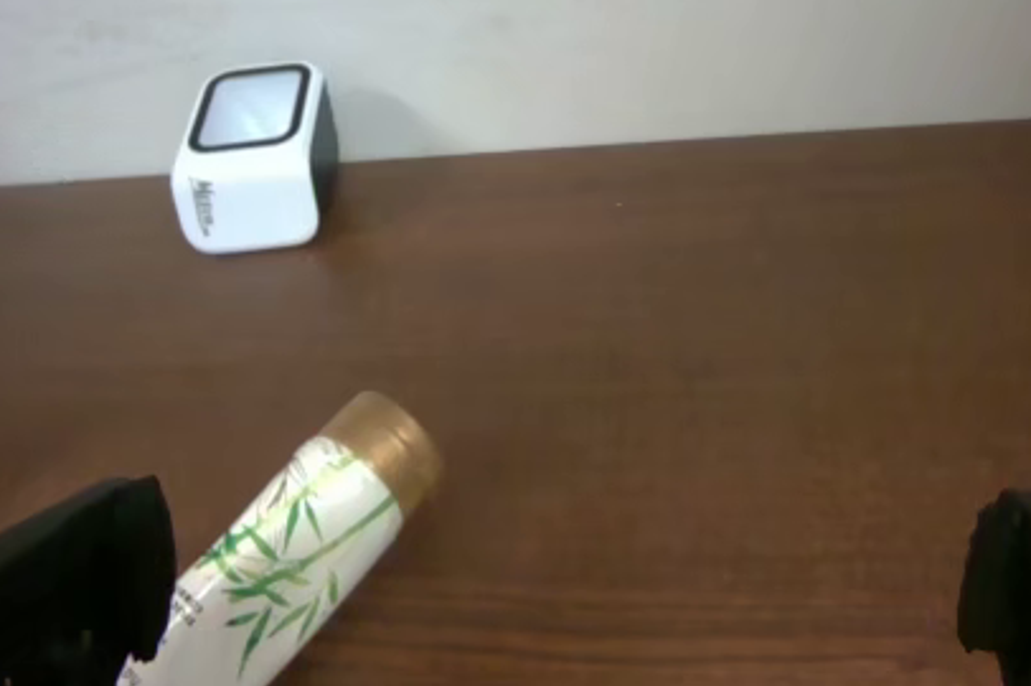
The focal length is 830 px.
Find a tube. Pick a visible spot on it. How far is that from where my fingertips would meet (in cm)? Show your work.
Where the fingertips would meet: pixel (552, 534), depth ≈ 9.5 cm
Tube: pixel (295, 537), depth ≈ 27.2 cm
Ahead = object depth - fingertip depth = 27.2 - 9.5 = 17.7 cm
Right of the fingertips ≈ -8.5 cm
Down from the fingertips ≈ 6.6 cm
Straight-line distance = sqrt(ahead^2 + right^2 + down^2) = sqrt(17.7^2 + (-8.5)^2 + 6.6^2) = 20.7 cm
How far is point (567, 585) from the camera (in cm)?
29.3
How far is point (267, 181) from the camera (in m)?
0.515
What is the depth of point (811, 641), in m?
0.265
